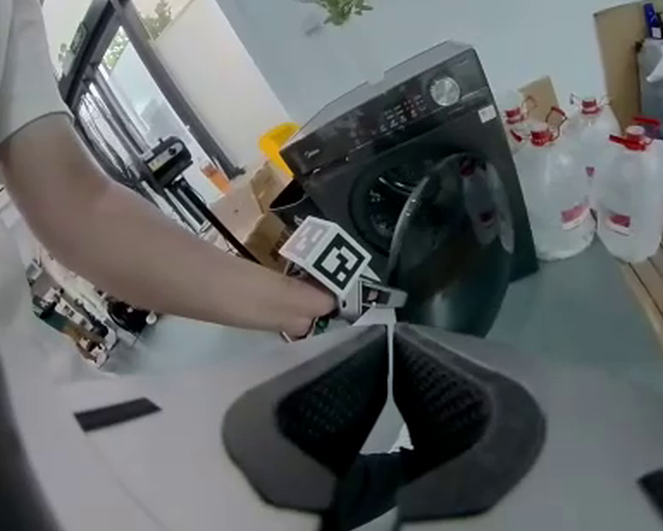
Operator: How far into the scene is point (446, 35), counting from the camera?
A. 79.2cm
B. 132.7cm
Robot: A
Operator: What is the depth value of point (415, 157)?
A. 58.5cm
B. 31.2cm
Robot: A
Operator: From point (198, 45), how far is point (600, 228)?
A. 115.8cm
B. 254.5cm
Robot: B
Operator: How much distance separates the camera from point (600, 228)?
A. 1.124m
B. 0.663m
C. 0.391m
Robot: B
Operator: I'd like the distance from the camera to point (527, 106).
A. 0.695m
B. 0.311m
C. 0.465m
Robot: A
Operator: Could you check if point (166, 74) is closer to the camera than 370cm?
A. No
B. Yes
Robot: B
